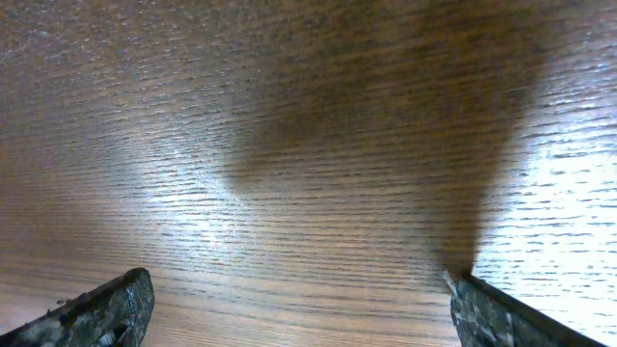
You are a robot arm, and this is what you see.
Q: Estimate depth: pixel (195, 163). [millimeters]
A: Roughly 99 millimeters.
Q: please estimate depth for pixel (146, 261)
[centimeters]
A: Roughly 13.8 centimeters.
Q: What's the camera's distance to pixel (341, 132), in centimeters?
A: Roughly 8.0 centimeters.
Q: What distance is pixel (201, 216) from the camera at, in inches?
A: Roughly 4.4 inches.
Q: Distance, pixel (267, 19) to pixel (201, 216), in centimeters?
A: Roughly 7.1 centimeters.
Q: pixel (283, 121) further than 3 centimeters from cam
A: Yes.
